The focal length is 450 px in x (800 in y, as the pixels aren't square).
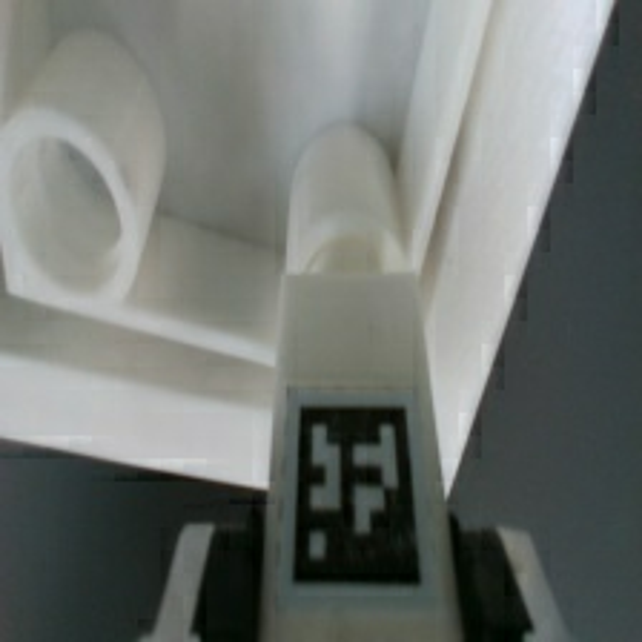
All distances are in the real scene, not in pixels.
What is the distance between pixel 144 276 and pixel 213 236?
22 millimetres

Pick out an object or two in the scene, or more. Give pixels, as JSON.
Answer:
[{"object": "tagged pegged leg", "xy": [351, 431]}]

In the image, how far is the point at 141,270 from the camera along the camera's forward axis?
0.133 m

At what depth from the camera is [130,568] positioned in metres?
0.213

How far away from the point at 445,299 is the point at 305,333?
0.149ft

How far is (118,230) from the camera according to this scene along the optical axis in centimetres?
13.5

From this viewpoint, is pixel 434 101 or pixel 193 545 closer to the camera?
pixel 193 545

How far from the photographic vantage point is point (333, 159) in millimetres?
123

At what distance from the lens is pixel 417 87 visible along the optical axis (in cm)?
12.1

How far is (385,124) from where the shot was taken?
0.424ft

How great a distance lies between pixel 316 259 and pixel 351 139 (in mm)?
37

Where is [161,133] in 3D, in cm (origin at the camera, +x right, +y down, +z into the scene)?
(-4.7, -3.0, 13.1)

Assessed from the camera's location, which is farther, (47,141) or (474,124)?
(47,141)

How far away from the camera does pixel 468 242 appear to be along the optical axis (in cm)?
11.0

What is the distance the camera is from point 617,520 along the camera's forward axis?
0.203 metres

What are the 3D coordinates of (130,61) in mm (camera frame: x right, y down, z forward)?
(-53, -39, 124)

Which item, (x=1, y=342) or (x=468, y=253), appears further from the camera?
(x=1, y=342)

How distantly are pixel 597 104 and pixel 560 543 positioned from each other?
0.410 ft
